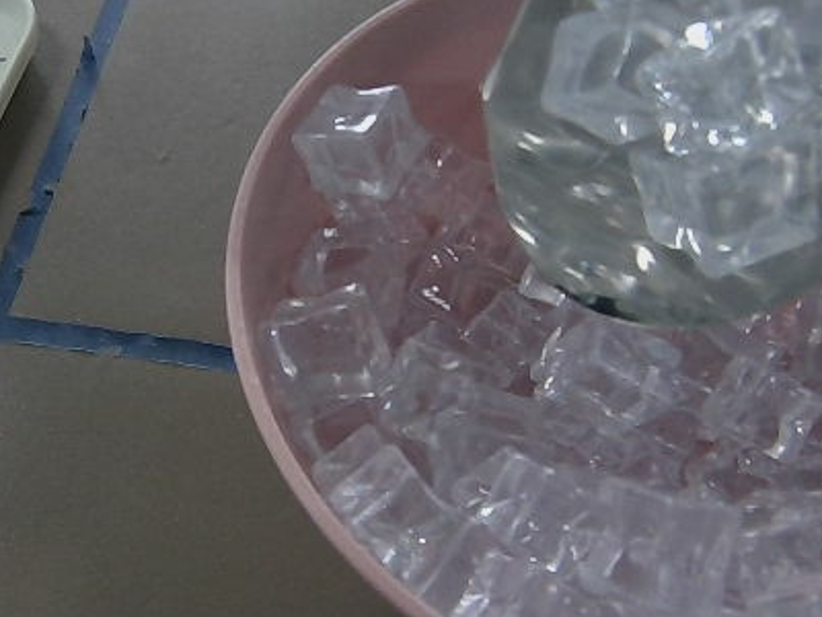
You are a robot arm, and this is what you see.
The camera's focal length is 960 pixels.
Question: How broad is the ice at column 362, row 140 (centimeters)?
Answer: Close to 3.1 centimeters.

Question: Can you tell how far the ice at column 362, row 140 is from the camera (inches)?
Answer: Around 9.7 inches.

